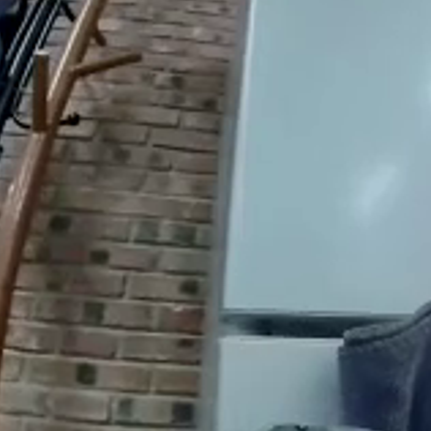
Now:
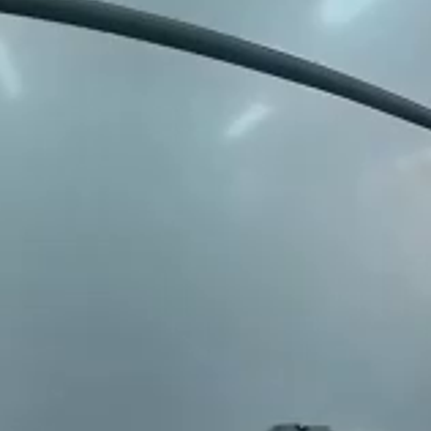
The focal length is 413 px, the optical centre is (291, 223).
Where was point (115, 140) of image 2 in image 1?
out of view
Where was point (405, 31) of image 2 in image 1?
out of view
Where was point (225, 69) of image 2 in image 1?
out of view
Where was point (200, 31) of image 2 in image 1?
out of view
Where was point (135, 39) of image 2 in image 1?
out of view
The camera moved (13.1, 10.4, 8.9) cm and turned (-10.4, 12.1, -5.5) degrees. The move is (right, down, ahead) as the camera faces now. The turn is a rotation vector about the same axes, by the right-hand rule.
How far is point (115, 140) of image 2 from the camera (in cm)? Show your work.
In image 1: out of view, so can't triangulate
Depth ≈ 14.4 cm
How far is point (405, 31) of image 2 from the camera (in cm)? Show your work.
In image 1: out of view, so can't triangulate
Depth ≈ 23.7 cm
